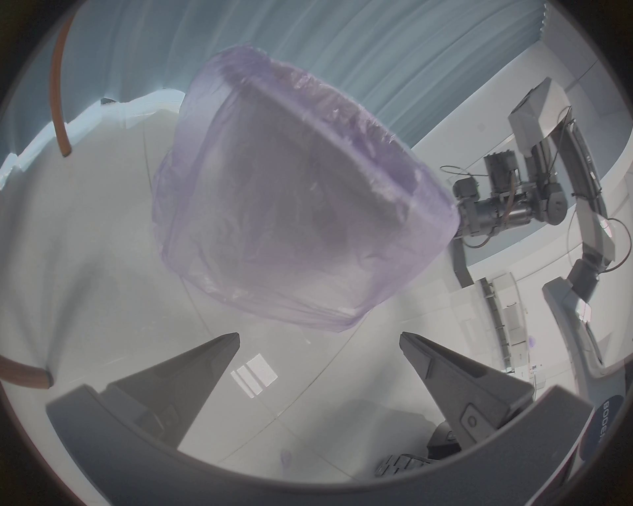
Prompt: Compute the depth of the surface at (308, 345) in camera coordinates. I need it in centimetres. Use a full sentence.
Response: Measured from the camera, the surface at (308, 345) is 25.4 cm away.

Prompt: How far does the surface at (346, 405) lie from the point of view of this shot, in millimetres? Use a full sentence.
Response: Seen from the camera, the surface at (346, 405) lies at a depth of 230 mm.

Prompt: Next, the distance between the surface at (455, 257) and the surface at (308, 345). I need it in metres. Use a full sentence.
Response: In the real scene, the surface at (455, 257) and the surface at (308, 345) are separated by 1.362 m, point to point.

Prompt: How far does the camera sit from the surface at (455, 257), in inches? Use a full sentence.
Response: From where the picture was taken, the surface at (455, 257) is about 42.8 in away.

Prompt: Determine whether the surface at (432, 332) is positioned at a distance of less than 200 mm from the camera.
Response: no

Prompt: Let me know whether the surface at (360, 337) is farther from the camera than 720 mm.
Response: no

